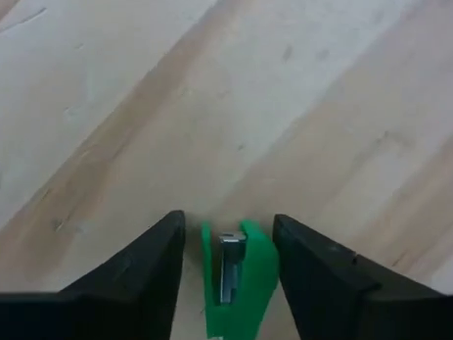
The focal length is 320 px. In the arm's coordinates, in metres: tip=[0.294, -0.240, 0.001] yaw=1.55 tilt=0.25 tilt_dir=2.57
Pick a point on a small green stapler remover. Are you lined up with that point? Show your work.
Small green stapler remover: pixel (233, 280)
Spot straight below the gripper: (228, 226)
Offset right in the image ≈ -0.002 m
Offset up in the image ≈ -0.011 m
Image right, in the arm's axes = (cos(yaw), sin(yaw)) = (cos(1.55), sin(1.55)) = (0.021, 1.000)
Image up, in the arm's axes = (-sin(yaw), cos(yaw)) = (-1.000, 0.021)
Move = offset right × image right + offset up × image up = -0.002 × (0.021, 1.000) + (-0.011) × (-1.000, 0.021) = (0.011, -0.002) m
Target = tip + move = (0.294, -0.240) + (0.011, -0.002) = (0.305, -0.242) m
Distance to move = √(0.011² + (-0.002)²) = 0.011 m
Lined up (within 0.02 m)? 0.011 < 0.02, so yes
